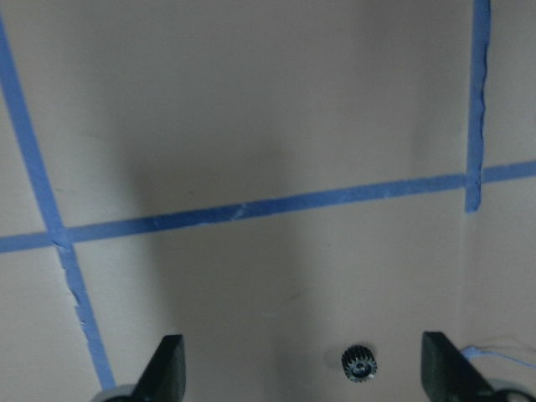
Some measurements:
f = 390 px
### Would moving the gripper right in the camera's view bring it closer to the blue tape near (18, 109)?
No.

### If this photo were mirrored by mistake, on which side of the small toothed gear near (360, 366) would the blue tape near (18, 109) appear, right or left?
Right.

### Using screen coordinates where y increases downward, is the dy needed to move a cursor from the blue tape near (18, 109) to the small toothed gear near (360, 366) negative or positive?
Positive.

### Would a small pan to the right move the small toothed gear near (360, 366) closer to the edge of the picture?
No.

